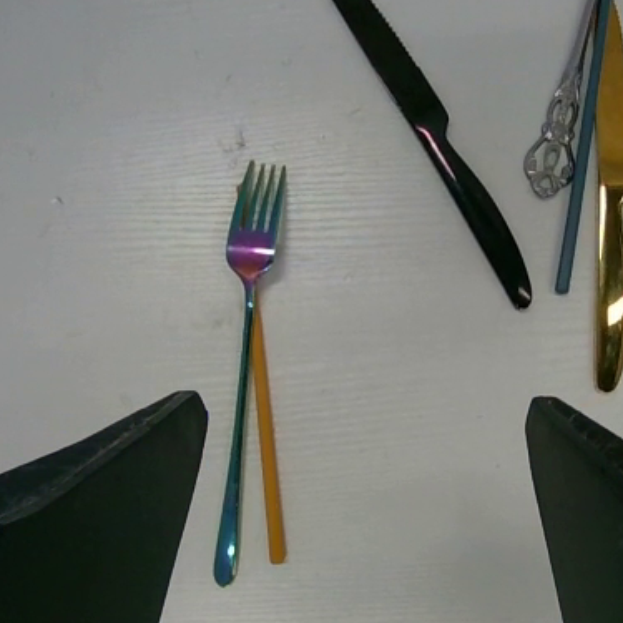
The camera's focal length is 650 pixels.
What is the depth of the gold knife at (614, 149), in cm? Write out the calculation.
Actual span ≈ 19.1 cm
Endpoints: (613, 387), (616, 12)
Span in pixels = √((616 - 613)² + (387 - 12)²) = 375 px
Distance = focal length × actual span / span in pixels = 650 × 19.1 / 375 = 33.1 cm
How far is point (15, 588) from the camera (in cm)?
7.6
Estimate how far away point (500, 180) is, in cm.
32.7
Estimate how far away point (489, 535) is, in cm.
32.3
